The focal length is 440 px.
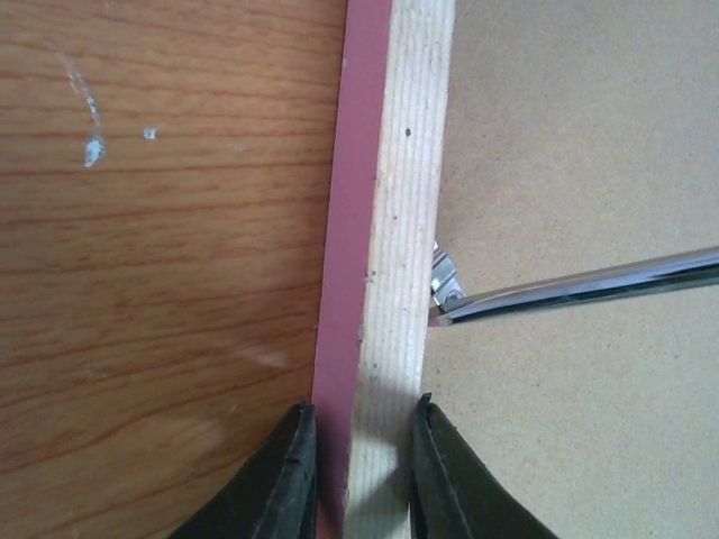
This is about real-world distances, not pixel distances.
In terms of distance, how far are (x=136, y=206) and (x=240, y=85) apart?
31 millimetres

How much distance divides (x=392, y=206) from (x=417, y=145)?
13 millimetres

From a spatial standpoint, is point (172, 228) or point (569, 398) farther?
point (569, 398)

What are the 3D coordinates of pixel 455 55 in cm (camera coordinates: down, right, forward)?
(-5.2, 2.4, 10.6)

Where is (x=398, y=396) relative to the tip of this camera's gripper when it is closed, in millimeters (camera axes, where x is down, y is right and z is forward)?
(-10, 7, -10)

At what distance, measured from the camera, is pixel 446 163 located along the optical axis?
4.19 inches

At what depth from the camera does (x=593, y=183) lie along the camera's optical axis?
0.450 ft

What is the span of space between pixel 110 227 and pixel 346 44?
62 mm

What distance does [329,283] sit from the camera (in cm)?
9.3

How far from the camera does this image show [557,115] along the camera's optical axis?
127 mm

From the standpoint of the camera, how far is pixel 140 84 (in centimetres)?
7.9

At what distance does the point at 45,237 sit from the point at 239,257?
0.109 ft

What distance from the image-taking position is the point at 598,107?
0.136 m

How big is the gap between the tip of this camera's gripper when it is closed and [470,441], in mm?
37

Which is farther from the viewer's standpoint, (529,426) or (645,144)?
(645,144)

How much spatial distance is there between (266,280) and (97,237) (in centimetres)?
3.2

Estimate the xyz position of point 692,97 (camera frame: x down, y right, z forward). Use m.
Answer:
(-0.066, 0.127, 0.164)

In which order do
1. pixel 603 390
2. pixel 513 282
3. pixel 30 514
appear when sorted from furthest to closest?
pixel 603 390 > pixel 513 282 > pixel 30 514

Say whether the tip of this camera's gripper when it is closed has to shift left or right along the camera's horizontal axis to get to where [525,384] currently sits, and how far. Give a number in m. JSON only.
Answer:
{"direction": "right", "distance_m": 0.046}

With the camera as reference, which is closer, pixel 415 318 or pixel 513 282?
pixel 415 318

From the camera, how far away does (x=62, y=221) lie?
0.244 ft

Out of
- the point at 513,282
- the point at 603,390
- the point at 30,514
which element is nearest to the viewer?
the point at 30,514

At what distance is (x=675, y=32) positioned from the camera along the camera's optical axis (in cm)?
15.6

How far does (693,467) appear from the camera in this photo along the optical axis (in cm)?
17.3

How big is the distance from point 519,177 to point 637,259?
6.7 cm

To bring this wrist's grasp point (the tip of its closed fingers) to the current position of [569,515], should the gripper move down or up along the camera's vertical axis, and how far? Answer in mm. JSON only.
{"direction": "down", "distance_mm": 43}

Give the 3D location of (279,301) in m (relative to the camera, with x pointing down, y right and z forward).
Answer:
(0.007, -0.016, 0.094)
